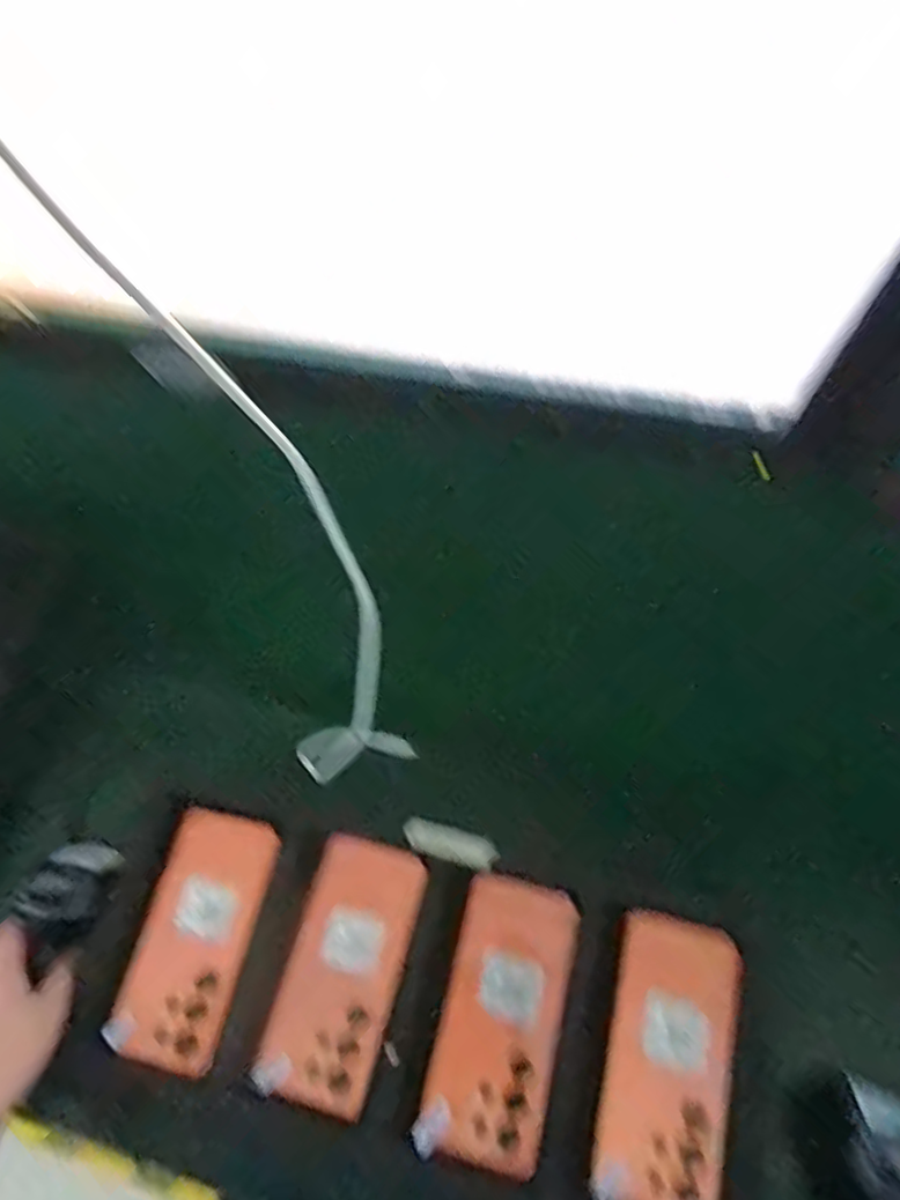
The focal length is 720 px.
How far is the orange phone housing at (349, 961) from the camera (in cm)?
52.9
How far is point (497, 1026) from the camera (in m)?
0.506
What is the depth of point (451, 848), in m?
0.552
